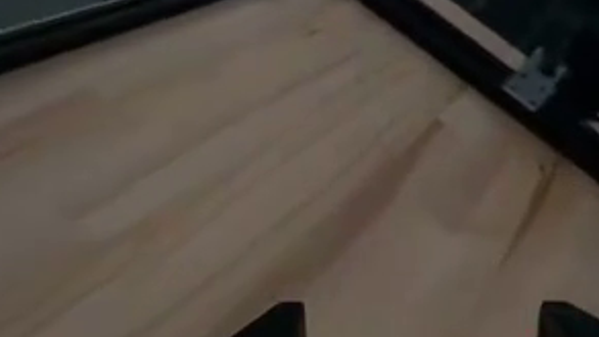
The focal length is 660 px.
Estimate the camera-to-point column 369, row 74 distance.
About 73.6 centimetres.
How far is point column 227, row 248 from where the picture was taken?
Approximately 48.2 centimetres.
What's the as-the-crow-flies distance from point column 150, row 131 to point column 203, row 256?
They're about 12.3 centimetres apart.
